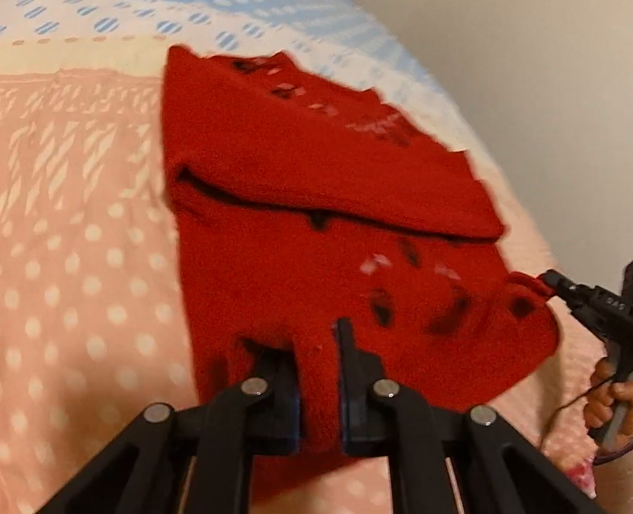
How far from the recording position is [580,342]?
405mm

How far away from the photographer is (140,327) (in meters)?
0.129

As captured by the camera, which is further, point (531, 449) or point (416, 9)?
point (416, 9)

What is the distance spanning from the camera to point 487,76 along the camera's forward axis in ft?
4.263

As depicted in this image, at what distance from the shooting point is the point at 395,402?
0.072 metres

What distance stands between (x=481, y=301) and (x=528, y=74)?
60.62 inches

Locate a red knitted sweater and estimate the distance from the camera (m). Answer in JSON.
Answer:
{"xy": [319, 204], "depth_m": 0.210}

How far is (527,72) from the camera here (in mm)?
1105

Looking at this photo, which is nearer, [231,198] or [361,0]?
[231,198]

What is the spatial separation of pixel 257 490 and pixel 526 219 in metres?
0.672

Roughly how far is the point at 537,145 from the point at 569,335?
1184 millimetres

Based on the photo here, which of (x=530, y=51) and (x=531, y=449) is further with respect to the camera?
(x=530, y=51)

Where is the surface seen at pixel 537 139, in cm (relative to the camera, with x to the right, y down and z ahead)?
(104.4, -54.9, 115.8)

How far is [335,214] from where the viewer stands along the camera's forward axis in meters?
0.230

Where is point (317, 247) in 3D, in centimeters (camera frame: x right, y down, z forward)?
(0.0, -0.6, 20.5)

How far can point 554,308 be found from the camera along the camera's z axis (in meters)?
0.399

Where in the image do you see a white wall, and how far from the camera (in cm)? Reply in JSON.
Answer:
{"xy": [562, 75], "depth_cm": 95.7}

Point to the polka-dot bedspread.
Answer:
(30, 266)

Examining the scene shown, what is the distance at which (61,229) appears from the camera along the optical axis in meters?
0.128
